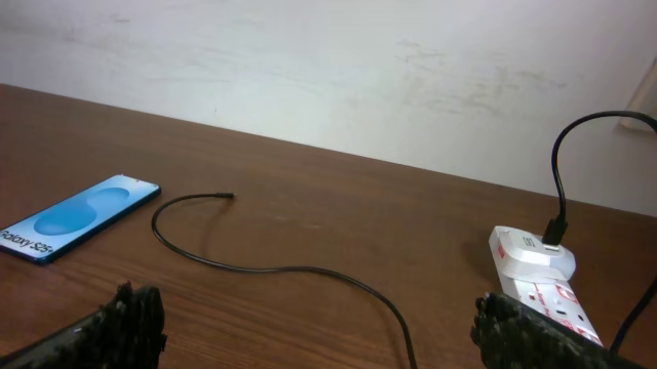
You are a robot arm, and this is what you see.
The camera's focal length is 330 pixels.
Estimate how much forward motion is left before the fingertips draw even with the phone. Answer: 20.0 cm
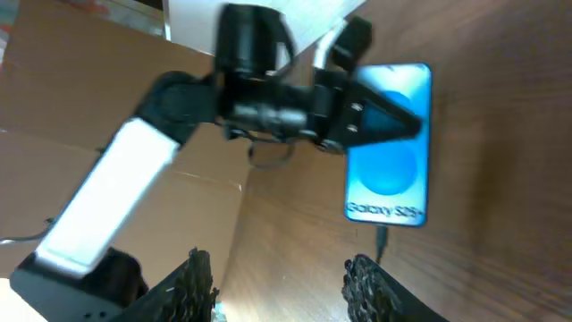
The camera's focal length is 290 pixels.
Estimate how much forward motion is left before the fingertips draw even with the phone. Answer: 18.3 cm
